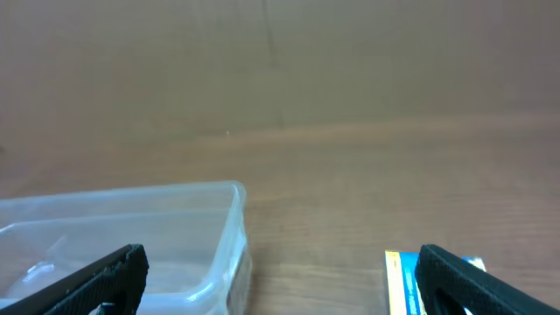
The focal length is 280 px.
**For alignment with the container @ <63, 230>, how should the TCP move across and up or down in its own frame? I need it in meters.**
left by 0.265 m; down by 0.156 m

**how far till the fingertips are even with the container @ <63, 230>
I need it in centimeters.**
20.3 cm

